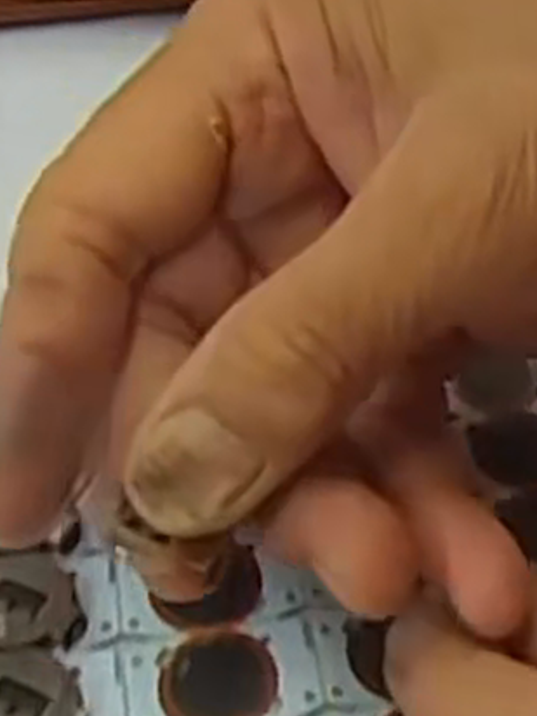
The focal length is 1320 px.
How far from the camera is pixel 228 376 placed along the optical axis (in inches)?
7.35

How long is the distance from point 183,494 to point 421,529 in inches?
1.37

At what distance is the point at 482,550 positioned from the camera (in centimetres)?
19.2

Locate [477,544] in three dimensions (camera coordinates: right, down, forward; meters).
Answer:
(0.030, 0.027, 0.192)

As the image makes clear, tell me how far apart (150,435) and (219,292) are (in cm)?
3.5

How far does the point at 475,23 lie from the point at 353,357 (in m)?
0.051

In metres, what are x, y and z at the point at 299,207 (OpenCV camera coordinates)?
(0.005, -0.024, 0.210)

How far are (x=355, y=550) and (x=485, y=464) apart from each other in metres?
0.061

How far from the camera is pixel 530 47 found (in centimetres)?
18.1

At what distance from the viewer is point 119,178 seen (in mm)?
196

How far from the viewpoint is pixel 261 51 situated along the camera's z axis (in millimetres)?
194

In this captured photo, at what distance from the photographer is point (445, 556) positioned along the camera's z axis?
0.191m

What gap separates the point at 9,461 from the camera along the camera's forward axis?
0.192 meters

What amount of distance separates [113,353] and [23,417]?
0.019 metres

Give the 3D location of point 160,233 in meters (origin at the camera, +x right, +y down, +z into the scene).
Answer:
(-0.016, -0.019, 0.203)

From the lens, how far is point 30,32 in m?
0.348

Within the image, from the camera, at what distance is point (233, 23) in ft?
0.638
